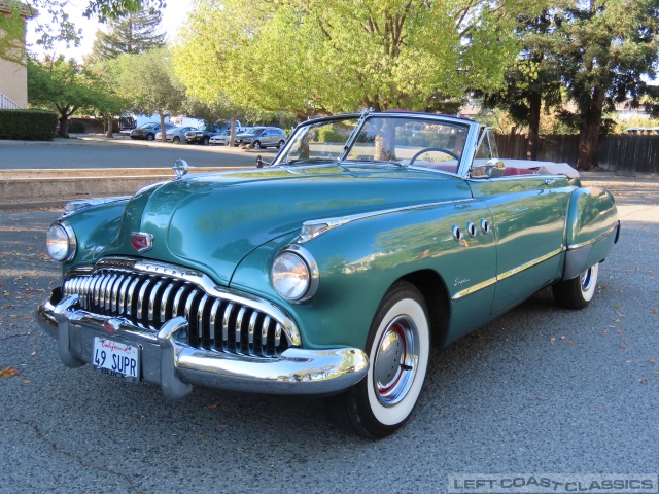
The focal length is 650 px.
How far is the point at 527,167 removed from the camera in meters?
6.59

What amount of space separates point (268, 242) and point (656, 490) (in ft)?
6.51

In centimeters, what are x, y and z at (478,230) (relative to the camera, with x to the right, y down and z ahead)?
(86, -10, 376)

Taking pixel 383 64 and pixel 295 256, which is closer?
pixel 295 256

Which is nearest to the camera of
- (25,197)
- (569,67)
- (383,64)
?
(25,197)

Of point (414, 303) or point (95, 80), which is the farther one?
point (95, 80)

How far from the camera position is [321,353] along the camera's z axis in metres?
2.67

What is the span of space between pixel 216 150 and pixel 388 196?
32981mm

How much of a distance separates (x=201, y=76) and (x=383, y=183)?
14.7 metres

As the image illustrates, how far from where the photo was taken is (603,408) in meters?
3.60

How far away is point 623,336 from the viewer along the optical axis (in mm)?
4953

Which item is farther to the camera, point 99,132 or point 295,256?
point 99,132

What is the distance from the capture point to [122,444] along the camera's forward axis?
3.08 metres

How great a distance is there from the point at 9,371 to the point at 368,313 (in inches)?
94.7

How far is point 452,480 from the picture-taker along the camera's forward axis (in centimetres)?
282

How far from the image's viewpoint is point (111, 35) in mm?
79062

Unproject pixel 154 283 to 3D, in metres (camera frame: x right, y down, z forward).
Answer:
(-0.80, 0.17, 2.97)

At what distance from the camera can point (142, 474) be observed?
110 inches

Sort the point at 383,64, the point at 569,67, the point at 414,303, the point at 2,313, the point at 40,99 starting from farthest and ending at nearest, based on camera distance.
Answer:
the point at 40,99, the point at 569,67, the point at 383,64, the point at 2,313, the point at 414,303

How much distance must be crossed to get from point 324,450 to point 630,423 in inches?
64.5

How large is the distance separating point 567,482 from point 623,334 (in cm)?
251

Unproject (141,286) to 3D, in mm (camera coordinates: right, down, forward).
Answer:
(-856, 181, 2967)

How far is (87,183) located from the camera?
41.6ft
